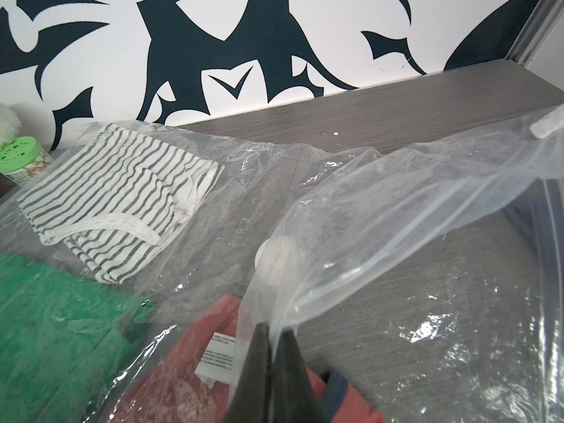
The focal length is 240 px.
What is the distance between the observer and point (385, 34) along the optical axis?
0.453 m

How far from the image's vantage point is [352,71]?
0.486 metres

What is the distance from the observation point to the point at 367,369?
220 millimetres

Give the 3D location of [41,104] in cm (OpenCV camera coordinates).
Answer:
(-43.4, -18.0, 39.1)

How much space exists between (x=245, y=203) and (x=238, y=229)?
1.56 inches

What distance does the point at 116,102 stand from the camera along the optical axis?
0.420 metres

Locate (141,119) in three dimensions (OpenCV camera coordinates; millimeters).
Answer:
(-284, -174, 454)

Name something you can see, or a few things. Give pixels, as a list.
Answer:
- round white valve (273, 252)

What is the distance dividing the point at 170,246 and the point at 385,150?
0.345m

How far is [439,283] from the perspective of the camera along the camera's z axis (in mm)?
255

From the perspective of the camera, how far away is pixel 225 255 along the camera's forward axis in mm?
284

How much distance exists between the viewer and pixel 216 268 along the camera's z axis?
27.5 centimetres

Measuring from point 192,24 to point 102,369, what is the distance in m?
0.451

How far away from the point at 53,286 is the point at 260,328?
0.309m

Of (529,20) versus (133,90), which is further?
(529,20)

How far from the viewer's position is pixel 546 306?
0.245 m

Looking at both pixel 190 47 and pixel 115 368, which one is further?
pixel 190 47

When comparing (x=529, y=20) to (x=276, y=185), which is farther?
(x=529, y=20)
